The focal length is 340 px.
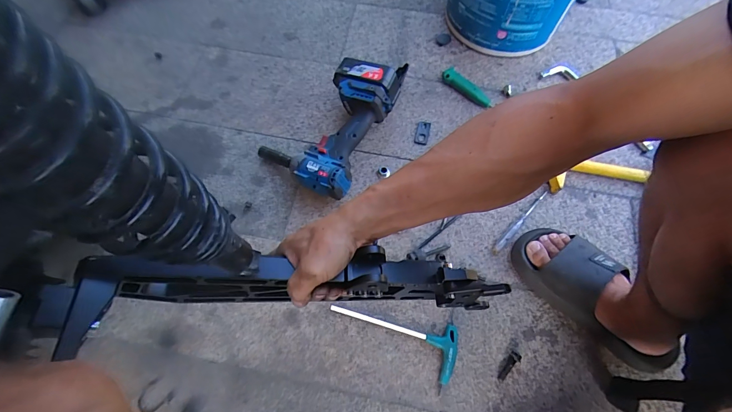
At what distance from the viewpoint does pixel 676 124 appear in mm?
219

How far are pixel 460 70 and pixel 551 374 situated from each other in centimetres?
57.9

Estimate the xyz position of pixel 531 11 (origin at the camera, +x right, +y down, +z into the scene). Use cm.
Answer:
(30.2, -35.5, 62.2)

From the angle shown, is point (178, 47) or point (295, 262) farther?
point (178, 47)

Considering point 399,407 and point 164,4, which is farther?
point 164,4

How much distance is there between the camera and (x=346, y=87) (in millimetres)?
607

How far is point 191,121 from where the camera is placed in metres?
0.676

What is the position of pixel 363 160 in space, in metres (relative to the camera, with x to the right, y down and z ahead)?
(-0.004, -0.085, 0.649)

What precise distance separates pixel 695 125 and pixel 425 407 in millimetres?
455

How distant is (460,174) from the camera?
0.309 meters

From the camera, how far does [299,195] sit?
623 millimetres

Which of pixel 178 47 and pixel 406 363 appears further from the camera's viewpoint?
pixel 178 47

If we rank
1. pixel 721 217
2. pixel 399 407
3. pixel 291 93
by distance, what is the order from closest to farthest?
pixel 721 217 → pixel 399 407 → pixel 291 93

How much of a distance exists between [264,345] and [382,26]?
686 mm

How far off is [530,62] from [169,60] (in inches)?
30.03

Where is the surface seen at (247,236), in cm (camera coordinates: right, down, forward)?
(-20.3, 5.2, 59.4)

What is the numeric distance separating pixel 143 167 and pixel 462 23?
28.26 inches

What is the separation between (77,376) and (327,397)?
1.138 ft

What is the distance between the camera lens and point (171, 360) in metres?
0.514

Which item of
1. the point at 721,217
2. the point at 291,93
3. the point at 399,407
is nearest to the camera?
the point at 721,217

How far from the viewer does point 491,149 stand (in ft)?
0.975

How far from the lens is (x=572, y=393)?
1.616 ft

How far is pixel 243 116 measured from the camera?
68.4 cm
